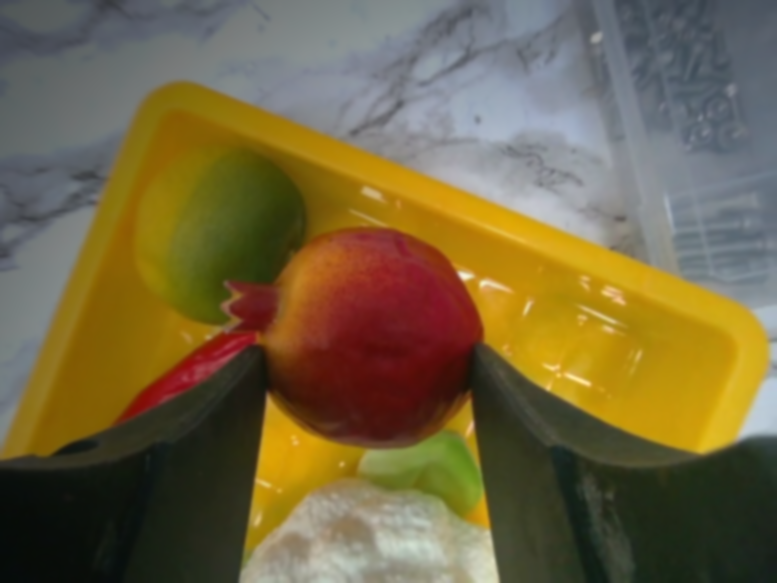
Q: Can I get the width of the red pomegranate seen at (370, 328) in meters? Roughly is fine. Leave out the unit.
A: 0.06
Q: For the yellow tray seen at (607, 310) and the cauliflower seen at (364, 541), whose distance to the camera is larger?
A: yellow tray
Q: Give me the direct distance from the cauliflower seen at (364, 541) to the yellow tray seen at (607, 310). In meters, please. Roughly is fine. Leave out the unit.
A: 0.14
